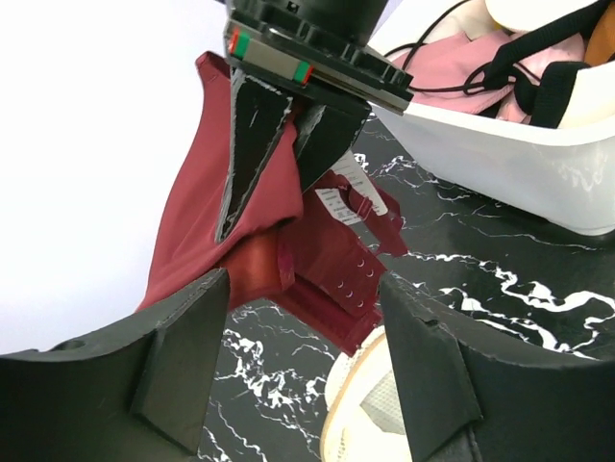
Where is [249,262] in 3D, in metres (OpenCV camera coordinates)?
(-0.024, 0.011, 0.153)

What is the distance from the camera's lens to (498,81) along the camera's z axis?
32.6cm

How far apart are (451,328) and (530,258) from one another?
32.3cm

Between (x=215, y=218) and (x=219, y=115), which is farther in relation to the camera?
(x=219, y=115)

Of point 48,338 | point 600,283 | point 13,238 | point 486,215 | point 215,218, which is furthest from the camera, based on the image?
point 48,338

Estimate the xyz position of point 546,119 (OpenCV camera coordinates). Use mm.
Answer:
(160, -77, 250)

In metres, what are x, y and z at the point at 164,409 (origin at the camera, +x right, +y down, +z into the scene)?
(-0.035, 0.043, 0.091)

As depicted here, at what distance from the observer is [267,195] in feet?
0.487

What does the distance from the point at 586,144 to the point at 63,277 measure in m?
0.603

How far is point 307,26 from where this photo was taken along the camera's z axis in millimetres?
136

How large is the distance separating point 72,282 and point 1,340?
0.106m

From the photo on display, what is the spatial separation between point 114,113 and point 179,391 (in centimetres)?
54.1

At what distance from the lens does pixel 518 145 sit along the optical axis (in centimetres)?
24.7

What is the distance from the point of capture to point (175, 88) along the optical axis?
0.583 metres

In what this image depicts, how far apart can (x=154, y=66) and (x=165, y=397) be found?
1.911 ft

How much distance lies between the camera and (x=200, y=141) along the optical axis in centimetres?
23.3

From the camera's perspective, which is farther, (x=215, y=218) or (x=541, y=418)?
(x=215, y=218)

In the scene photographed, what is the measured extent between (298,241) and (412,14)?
1.117 feet

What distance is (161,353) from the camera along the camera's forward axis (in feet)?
0.286

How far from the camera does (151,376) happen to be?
0.272ft

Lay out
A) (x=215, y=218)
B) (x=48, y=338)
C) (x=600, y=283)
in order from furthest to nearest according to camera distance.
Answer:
(x=48, y=338)
(x=600, y=283)
(x=215, y=218)

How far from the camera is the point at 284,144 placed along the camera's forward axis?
5.97 inches

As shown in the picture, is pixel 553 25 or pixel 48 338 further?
pixel 48 338
